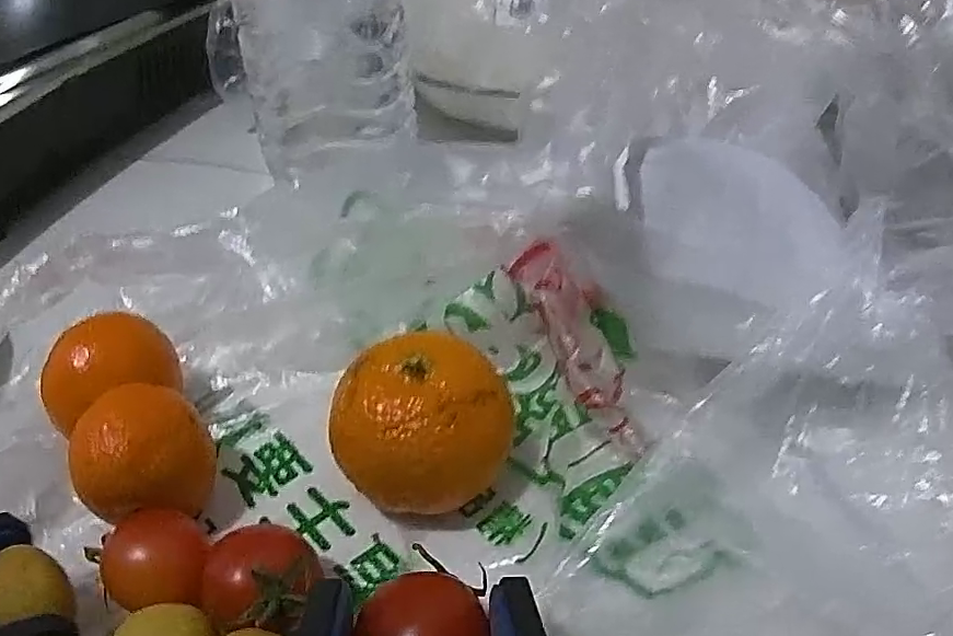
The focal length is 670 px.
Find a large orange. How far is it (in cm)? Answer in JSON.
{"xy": [418, 412], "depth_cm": 14.8}
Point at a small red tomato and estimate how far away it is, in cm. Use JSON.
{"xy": [425, 624], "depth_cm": 11.2}
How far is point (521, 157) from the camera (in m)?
0.17
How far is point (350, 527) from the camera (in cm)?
17.0
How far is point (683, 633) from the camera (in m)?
0.13
